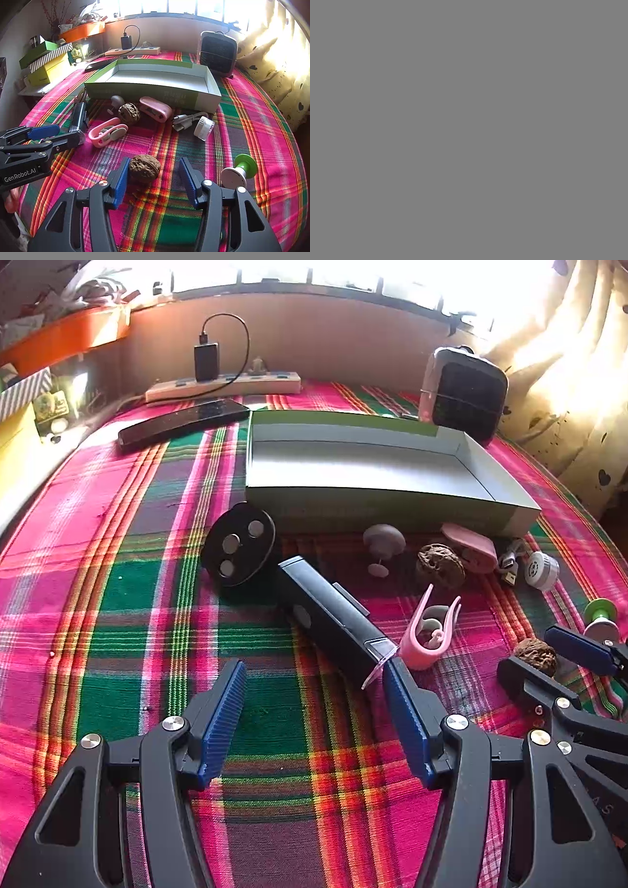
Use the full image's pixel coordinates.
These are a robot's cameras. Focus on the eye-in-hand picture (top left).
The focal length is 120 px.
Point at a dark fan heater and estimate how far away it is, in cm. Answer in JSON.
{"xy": [218, 54], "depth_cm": 24.5}
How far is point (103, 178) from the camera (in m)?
0.11
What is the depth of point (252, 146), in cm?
13.6
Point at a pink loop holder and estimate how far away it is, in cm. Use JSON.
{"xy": [106, 132], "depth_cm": 13.4}
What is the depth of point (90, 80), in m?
0.20
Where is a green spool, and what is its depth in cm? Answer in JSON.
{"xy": [240, 172], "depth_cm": 8.2}
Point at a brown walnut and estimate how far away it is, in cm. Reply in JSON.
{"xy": [143, 167], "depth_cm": 10.3}
